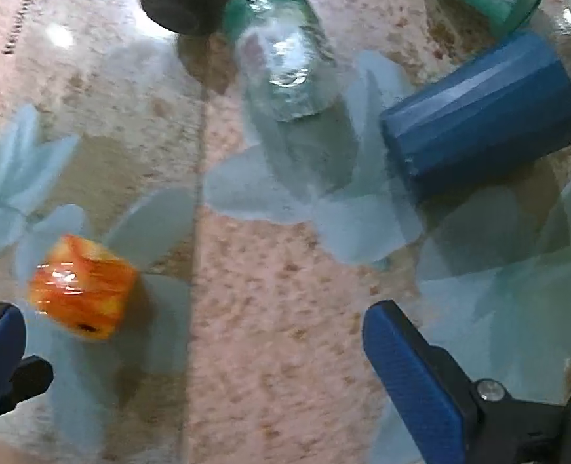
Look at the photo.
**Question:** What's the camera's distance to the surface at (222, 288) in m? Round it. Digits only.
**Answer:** 0.26

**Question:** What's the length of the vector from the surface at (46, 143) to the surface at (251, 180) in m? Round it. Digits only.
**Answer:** 0.20

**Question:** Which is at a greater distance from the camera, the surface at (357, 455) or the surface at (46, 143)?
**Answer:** surface at (46, 143)

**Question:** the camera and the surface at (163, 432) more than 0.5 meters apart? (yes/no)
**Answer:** No.

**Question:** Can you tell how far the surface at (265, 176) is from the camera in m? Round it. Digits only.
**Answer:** 0.27

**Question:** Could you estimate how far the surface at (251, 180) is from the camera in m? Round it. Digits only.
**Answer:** 0.27

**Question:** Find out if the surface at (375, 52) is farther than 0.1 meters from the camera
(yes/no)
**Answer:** Yes.

